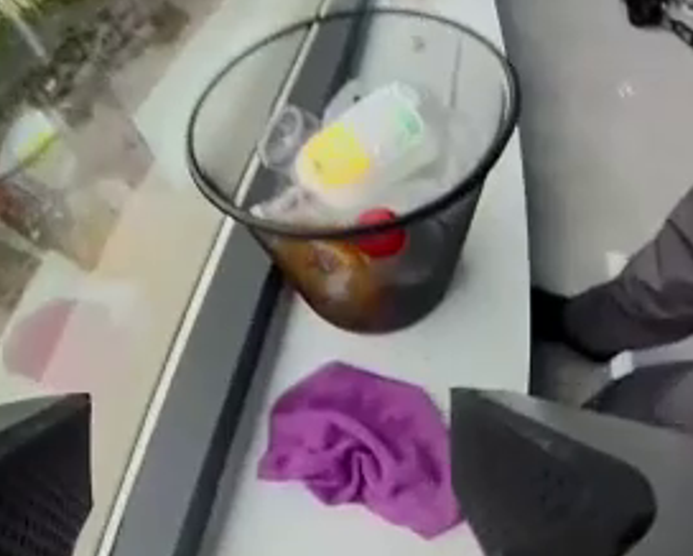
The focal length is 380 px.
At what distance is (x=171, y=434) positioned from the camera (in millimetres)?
303

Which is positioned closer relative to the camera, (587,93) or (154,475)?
(154,475)

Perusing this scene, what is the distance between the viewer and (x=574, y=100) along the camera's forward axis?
95.9 centimetres

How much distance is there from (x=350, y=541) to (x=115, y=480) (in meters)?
0.206

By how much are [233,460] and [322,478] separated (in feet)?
0.278

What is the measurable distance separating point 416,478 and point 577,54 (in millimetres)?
1298

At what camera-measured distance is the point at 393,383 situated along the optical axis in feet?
1.165

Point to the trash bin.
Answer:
[434,241]

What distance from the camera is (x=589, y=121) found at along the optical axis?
933 mm

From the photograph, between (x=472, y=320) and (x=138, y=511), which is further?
(x=472, y=320)

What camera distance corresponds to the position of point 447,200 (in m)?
0.208

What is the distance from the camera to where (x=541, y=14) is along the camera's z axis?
1.118 metres

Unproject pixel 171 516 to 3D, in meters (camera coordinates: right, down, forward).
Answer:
(-0.132, 0.199, 0.273)

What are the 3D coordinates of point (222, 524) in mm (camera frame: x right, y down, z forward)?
(-101, 224, 311)

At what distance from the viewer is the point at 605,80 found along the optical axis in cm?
98.1

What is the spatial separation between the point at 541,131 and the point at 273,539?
1.033 metres

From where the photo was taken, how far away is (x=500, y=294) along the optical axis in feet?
1.281

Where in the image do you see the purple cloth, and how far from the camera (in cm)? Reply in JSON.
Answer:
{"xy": [360, 447], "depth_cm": 32.5}

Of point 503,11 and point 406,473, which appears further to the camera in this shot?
point 503,11
